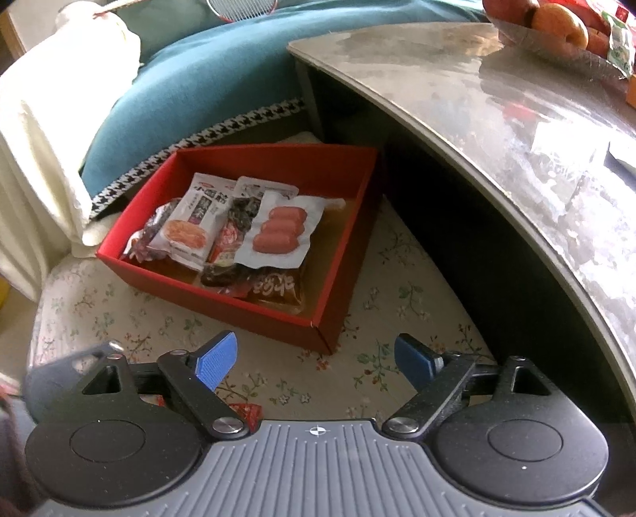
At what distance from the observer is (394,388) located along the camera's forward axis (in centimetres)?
21.7

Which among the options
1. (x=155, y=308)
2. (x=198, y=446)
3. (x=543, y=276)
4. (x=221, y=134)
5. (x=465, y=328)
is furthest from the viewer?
(x=221, y=134)

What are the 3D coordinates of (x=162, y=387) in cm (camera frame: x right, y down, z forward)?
(-4.9, 3.6, 7.9)

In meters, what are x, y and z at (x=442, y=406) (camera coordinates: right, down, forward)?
(0.030, 0.033, 0.063)

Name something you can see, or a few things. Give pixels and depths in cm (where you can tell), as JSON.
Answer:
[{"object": "red bag", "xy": [244, 409]}, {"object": "teal cushion", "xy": [199, 80], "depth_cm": 31.2}, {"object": "white cloth", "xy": [40, 140]}, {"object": "red box", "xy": [239, 306], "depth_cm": 19.8}, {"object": "sausage pack", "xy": [280, 230], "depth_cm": 26.1}, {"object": "fruit bowl", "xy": [557, 28]}]

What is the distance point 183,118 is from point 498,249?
38.8 cm

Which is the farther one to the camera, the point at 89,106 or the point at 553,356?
the point at 89,106

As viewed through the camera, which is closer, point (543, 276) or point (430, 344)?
point (543, 276)

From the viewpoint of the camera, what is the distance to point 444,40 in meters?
0.261

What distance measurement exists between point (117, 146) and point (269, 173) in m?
0.230

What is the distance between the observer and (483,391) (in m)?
0.078

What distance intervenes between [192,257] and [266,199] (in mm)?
97

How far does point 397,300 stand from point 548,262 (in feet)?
0.511

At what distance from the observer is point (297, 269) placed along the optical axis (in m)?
0.245

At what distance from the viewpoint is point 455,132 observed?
148 millimetres

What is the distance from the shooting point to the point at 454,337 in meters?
0.225

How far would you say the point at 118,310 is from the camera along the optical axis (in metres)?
0.301

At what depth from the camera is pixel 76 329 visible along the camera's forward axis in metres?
0.298
